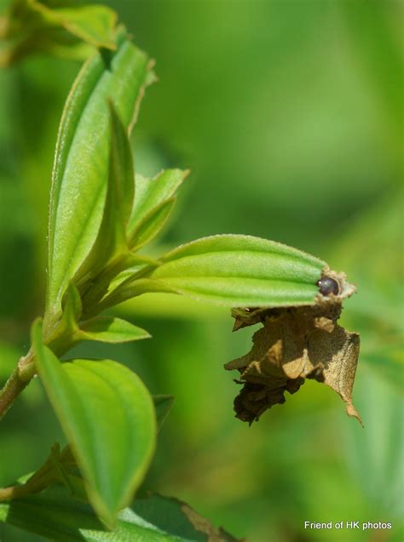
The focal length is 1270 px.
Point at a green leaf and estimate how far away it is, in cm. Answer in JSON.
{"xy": [88, 159], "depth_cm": 19.2}
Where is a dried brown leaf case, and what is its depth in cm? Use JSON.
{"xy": [297, 350], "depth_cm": 17.1}
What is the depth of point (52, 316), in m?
0.175
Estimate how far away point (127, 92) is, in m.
0.212
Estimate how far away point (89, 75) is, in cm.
20.6
